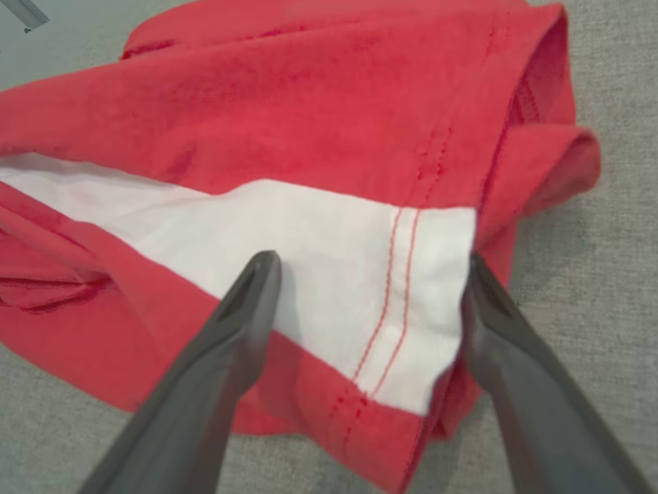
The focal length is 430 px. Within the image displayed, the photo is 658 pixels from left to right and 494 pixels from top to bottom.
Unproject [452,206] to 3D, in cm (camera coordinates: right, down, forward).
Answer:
(2.7, -0.9, 9.2)

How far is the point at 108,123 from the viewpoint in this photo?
170 mm

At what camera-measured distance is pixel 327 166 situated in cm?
12.9

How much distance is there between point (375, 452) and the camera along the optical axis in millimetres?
91

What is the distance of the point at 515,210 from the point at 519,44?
50 mm

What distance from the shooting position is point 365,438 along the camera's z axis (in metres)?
0.092

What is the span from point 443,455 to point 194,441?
7.3 centimetres

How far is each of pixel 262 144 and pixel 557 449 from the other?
117 mm

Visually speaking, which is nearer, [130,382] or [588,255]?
[588,255]

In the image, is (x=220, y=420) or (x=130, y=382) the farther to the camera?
(x=130, y=382)

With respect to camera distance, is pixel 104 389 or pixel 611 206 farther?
pixel 104 389

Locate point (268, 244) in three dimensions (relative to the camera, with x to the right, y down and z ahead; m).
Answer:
(-0.016, -0.001, 0.119)

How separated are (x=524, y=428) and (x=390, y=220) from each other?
4.9 centimetres

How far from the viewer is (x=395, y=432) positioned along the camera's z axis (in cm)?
8.9

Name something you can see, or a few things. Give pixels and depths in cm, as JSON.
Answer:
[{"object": "stitched hem", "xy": [402, 298], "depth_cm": 9.3}]

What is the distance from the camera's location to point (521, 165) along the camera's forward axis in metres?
0.091

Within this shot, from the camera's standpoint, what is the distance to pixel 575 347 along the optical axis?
11.0cm

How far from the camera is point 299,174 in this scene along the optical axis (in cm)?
13.2
